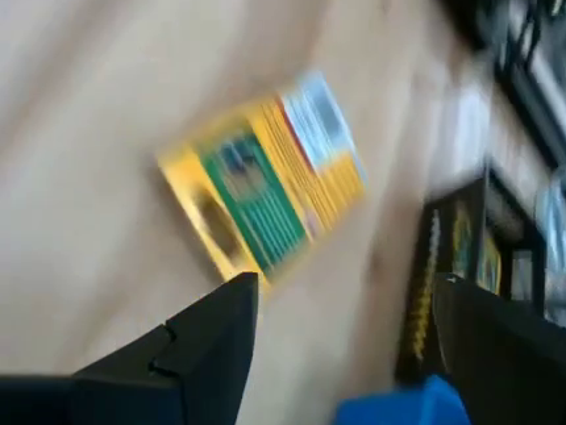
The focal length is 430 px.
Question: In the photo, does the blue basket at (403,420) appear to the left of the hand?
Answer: no

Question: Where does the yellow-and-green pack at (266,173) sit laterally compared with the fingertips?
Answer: left: 29 millimetres

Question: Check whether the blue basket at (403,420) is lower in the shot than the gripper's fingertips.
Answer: yes

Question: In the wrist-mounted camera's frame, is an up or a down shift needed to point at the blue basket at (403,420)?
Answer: down

